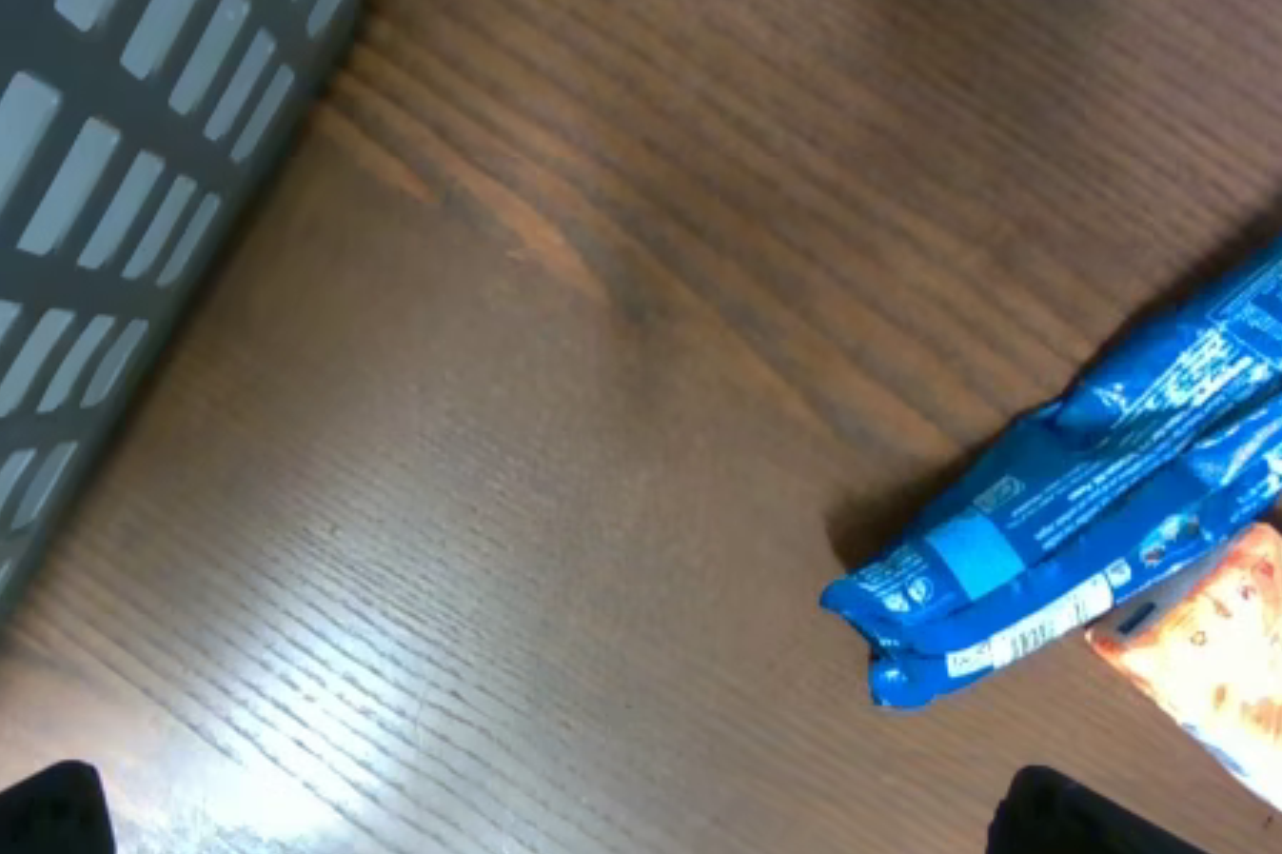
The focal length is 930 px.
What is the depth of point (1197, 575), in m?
0.25
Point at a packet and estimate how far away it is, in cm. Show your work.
Pixel: (1123, 478)
Opposite edges: (1080, 380), (1210, 550)
Size in the image = √((1210 - 1080)² + (550 - 380)²) = 214 px
True size ≈ 5.7 cm
Distance = focal length × true size / size in the image = 930 × 5.7 / 214 = 24.8 cm
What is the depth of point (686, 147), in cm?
27.6
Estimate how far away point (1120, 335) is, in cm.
27.6
